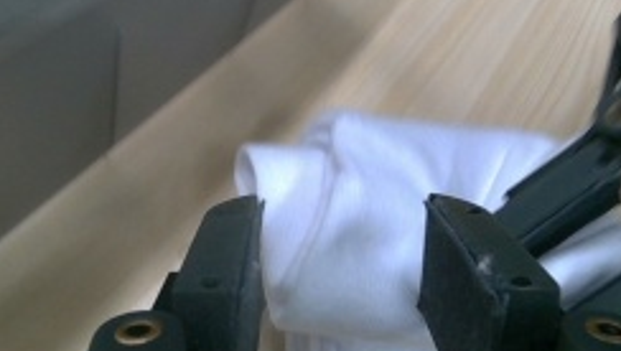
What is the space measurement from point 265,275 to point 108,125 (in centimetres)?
6.5

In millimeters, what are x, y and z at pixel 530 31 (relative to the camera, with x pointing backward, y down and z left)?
(-247, -62, -96)

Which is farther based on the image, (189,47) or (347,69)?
(347,69)

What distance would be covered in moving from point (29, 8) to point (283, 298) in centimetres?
6.1

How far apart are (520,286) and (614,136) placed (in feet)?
0.229

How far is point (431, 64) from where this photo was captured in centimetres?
21.4

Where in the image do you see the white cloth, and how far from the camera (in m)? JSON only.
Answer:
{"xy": [362, 217], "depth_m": 0.104}

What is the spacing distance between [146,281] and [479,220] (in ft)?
0.278

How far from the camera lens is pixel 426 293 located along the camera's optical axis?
0.318ft

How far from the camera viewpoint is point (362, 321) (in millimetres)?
102

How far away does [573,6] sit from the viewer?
0.271 metres

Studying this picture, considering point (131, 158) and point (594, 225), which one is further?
point (131, 158)

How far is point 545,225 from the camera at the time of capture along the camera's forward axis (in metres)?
0.101

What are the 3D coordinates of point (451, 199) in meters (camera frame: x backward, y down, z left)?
(-0.097, 0.004, -0.024)

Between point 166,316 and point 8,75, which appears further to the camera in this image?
point 8,75

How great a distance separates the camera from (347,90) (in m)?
0.193

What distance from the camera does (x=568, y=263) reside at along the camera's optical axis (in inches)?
3.89

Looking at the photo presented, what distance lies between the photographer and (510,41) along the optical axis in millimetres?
238
